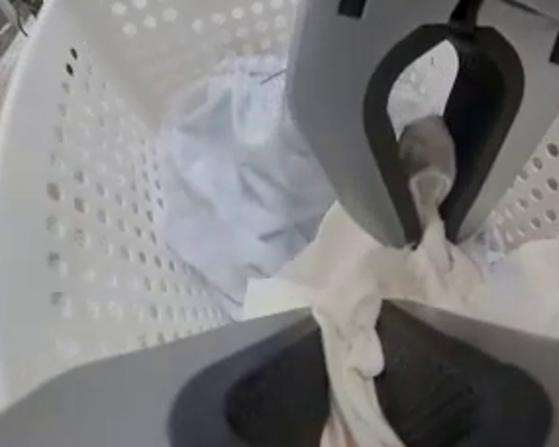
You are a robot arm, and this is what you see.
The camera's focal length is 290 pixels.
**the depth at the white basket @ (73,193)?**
It's about 0.13 m away.

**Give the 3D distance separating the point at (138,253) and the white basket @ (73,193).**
My estimate is 0.05 m.

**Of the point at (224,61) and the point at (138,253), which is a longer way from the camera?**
It would be the point at (224,61).

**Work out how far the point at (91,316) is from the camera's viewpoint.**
Looks like 0.12 m.

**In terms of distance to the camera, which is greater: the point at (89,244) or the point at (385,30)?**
It would be the point at (89,244).

